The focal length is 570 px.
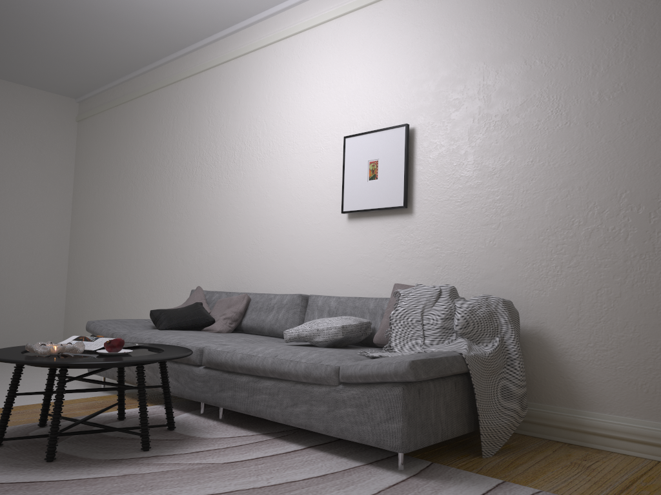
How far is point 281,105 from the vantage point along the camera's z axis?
4831mm

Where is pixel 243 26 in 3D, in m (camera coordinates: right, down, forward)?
(-1.00, -2.02, 5.21)

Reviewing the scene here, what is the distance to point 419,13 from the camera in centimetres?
394

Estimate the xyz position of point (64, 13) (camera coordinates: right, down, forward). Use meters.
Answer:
(-2.60, -2.12, 5.16)

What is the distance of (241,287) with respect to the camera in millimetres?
5006

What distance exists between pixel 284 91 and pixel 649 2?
282 cm

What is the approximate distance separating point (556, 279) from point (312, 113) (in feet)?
7.79

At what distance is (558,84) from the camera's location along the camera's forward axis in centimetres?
325

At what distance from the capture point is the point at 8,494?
2.06 meters

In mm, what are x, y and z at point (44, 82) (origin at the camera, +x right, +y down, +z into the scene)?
(-3759, -2013, 6952)

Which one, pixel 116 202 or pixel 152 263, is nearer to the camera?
pixel 152 263

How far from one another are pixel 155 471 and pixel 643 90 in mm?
2950

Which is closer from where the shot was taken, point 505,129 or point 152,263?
point 505,129

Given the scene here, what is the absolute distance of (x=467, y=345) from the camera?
281 centimetres

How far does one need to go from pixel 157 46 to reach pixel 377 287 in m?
3.65

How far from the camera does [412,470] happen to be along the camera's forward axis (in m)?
2.46

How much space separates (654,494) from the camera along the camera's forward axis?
2.28 metres

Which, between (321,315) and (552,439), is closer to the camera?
(552,439)

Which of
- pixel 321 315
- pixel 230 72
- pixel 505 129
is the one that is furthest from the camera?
pixel 230 72

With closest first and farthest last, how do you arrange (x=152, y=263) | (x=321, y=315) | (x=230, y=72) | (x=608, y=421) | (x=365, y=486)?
(x=365, y=486)
(x=608, y=421)
(x=321, y=315)
(x=230, y=72)
(x=152, y=263)

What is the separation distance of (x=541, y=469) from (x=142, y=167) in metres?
5.26

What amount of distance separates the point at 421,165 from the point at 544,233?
98cm

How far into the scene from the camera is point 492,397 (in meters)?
2.82
